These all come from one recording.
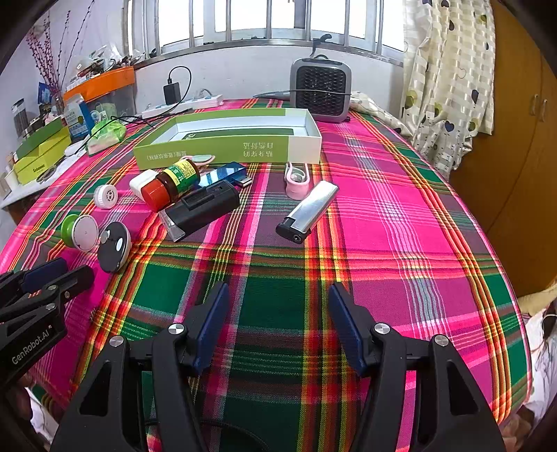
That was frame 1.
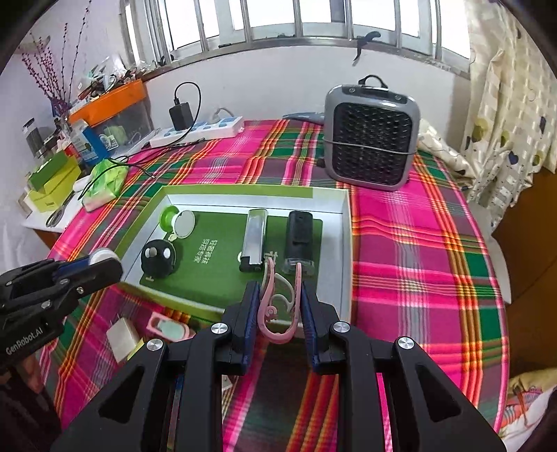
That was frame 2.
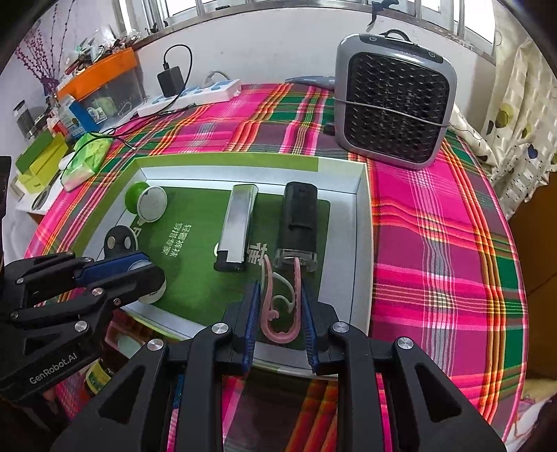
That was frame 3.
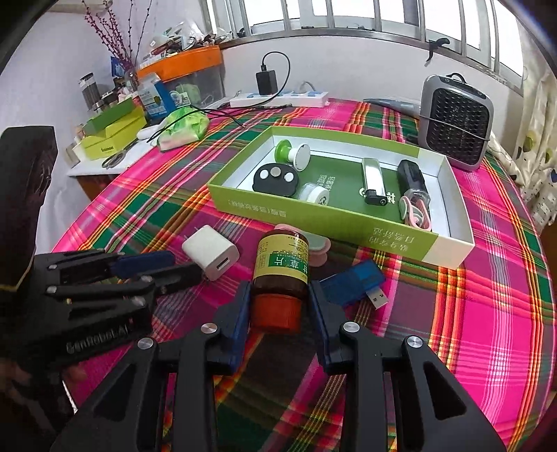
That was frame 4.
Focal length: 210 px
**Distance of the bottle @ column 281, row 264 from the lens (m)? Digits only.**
0.11

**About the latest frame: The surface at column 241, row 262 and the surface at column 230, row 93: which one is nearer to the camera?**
surface at column 241, row 262

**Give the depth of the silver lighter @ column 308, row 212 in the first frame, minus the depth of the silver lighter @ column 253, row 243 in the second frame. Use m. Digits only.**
-0.04

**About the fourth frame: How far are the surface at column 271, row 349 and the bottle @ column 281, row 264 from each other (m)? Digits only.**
0.06

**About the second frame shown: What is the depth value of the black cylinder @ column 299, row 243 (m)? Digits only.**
0.19

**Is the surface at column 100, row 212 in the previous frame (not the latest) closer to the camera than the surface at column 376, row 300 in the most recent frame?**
no

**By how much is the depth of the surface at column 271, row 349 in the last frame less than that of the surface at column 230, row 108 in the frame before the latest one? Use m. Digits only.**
0.19

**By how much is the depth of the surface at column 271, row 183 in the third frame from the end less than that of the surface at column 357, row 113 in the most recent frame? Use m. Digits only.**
0.10

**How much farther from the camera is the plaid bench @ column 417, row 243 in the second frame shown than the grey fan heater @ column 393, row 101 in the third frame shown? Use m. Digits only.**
0.06

